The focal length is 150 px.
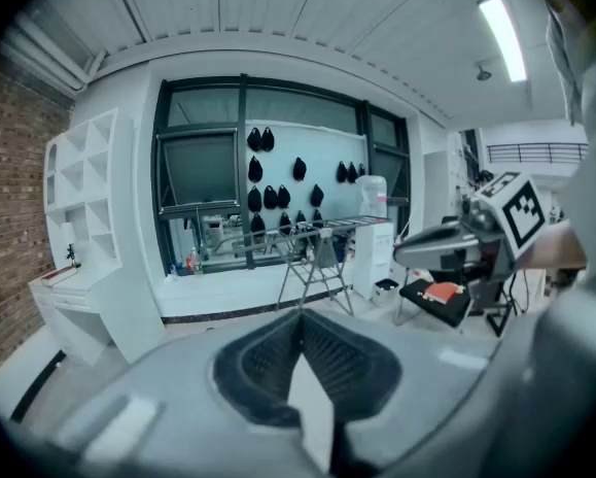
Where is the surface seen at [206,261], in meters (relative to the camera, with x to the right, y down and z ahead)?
(-1.049, 0.263, 1.631)

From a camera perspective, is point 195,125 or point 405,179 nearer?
point 195,125

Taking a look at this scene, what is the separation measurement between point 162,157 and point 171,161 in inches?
4.26

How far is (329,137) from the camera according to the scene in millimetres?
1722

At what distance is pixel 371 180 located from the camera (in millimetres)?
1398

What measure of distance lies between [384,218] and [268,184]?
1.228m

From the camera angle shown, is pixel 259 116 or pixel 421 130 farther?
pixel 421 130

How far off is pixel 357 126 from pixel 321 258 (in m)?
1.987

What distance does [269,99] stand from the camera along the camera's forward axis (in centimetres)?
143.7

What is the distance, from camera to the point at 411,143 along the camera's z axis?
2.071m

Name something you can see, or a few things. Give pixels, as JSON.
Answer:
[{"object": "rack", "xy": [315, 241]}]

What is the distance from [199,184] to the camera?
140.9 centimetres

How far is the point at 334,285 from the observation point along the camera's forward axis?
5.560 ft

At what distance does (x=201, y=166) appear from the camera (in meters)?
1.373

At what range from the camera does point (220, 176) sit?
146.5cm

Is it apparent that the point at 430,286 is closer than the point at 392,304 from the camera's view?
Yes

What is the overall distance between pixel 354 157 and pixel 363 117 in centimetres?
67.2

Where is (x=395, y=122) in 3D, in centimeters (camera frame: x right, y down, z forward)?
(177.8, -208.7, 210.5)
